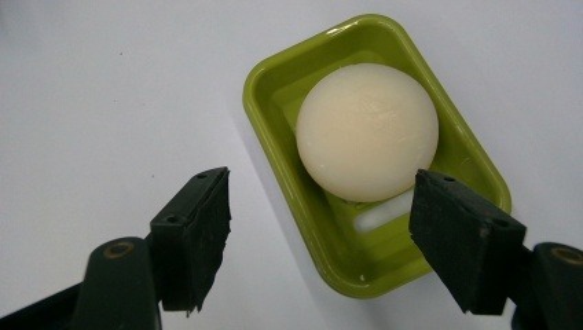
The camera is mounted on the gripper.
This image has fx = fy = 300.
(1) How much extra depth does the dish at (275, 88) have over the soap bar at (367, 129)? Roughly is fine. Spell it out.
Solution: four centimetres
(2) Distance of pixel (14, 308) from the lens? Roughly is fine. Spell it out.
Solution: eighteen centimetres
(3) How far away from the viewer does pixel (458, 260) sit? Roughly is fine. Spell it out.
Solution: seven centimetres
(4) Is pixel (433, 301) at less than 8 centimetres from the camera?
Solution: no
